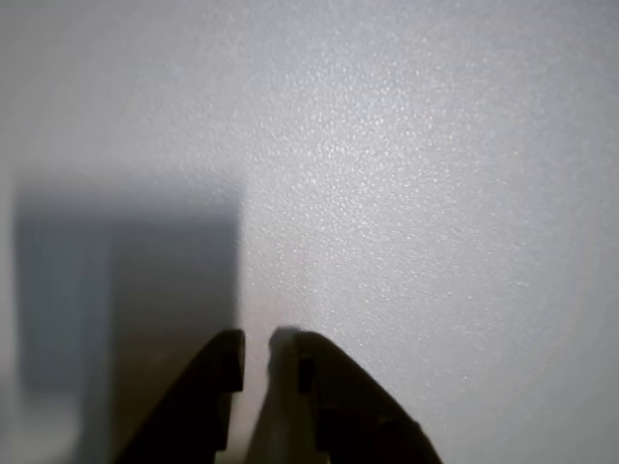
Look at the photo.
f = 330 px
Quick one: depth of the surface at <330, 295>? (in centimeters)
9.2 cm
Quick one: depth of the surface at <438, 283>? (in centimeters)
9.2 cm
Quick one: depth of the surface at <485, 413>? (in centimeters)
9.7 cm
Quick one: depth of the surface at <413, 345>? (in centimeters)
9.4 cm
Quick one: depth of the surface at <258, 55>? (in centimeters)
8.4 cm
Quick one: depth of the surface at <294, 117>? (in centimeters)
8.6 cm
